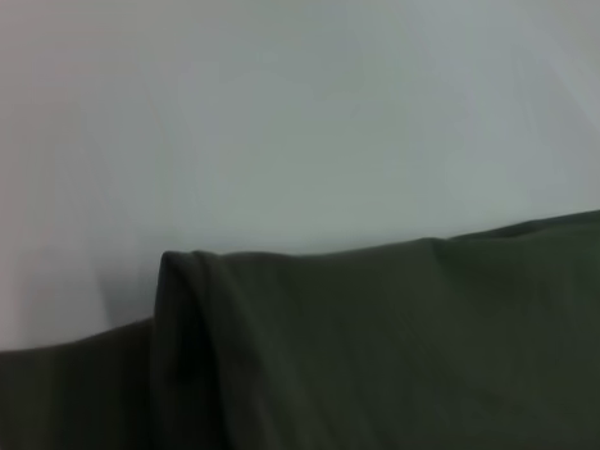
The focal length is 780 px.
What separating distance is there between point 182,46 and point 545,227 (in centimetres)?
23.5

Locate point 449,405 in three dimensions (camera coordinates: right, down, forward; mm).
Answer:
(58, 70, 305)

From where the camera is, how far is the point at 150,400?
239 mm

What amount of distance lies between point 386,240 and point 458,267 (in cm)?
4.0

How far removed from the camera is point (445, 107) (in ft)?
1.538

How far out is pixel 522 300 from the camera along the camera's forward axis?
389mm

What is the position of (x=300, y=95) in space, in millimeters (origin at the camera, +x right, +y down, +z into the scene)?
(0, -64, 384)

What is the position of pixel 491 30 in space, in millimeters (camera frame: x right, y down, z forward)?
(141, -144, 579)

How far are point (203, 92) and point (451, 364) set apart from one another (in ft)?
0.517

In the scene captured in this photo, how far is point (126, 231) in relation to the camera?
276 millimetres

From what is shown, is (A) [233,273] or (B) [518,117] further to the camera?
(B) [518,117]

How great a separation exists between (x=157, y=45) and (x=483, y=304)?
0.191 meters

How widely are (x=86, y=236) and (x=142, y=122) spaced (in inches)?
2.52

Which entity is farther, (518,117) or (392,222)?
(518,117)

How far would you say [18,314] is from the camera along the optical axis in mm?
236

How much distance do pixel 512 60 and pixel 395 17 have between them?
0.120 meters

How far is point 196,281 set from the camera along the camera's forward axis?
24.7 cm

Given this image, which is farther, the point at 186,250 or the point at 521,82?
the point at 521,82

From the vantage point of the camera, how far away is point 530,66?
23.07 inches

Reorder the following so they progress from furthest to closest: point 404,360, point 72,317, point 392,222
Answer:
point 392,222, point 404,360, point 72,317

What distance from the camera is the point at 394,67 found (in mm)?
458

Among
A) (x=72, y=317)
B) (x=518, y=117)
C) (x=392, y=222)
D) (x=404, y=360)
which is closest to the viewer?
(x=72, y=317)

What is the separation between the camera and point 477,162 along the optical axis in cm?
45.4
